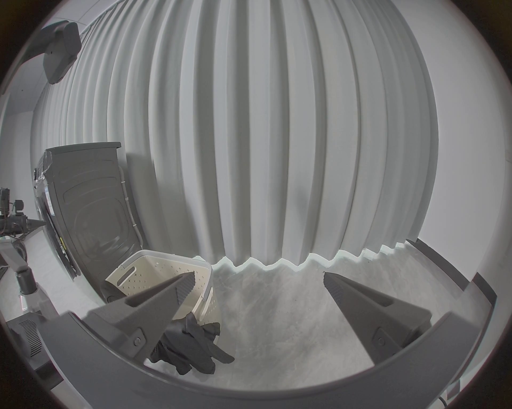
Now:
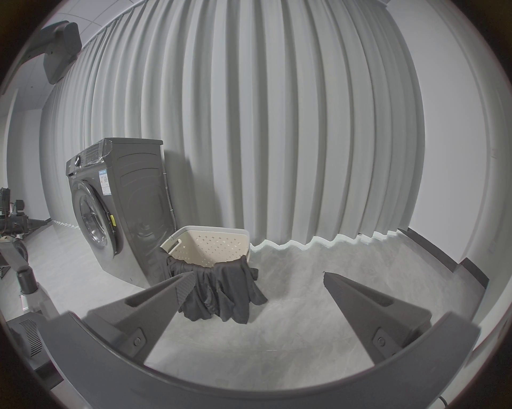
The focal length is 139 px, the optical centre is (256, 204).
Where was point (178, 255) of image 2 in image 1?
[133, 285]
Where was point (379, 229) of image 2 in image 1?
[387, 242]
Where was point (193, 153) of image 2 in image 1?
[157, 156]
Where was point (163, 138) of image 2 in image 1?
[125, 139]
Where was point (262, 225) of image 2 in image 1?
[244, 243]
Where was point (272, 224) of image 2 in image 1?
[257, 241]
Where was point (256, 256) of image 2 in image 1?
[236, 280]
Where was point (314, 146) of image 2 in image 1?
[309, 141]
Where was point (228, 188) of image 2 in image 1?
[199, 198]
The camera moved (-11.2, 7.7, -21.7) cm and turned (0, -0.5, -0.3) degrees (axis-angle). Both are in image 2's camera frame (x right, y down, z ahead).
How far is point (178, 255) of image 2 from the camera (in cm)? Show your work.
Same point in image 1: (133, 285)
Lens distortion: too large to triangulate
Estimated depth ≈ 61.9 cm
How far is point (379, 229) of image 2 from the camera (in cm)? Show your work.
Same point in image 1: (387, 242)
Lens distortion: too large to triangulate
Estimated depth ≈ 106.7 cm
